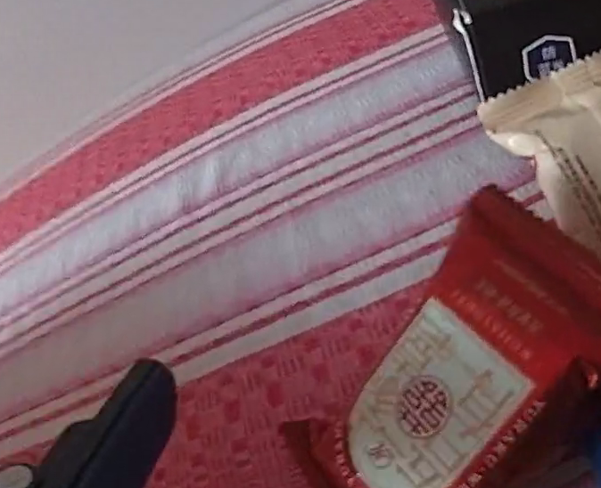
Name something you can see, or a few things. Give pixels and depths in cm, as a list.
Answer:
- cream label (473, 418): 8.2 cm

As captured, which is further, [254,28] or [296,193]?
[254,28]

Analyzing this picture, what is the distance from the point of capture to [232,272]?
18.4 centimetres

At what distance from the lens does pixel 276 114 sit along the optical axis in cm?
23.0

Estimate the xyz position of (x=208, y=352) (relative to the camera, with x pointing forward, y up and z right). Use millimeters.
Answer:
(168, -34, -29)

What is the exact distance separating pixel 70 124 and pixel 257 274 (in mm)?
199

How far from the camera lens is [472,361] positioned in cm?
8.4

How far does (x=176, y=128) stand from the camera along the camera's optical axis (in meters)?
0.26

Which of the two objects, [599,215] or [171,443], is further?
[171,443]

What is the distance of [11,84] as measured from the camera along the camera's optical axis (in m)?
0.28

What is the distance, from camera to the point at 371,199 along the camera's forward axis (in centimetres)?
17.8

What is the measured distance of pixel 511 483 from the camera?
0.271ft

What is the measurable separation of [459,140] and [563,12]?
0.06 metres

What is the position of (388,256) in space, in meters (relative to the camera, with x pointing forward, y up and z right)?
(0.162, -0.004, 0.026)

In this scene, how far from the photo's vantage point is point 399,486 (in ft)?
0.30

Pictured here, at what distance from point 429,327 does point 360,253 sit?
75 millimetres

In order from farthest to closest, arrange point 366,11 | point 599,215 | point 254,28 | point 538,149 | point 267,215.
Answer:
point 254,28, point 366,11, point 267,215, point 538,149, point 599,215

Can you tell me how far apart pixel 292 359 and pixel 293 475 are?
35 millimetres
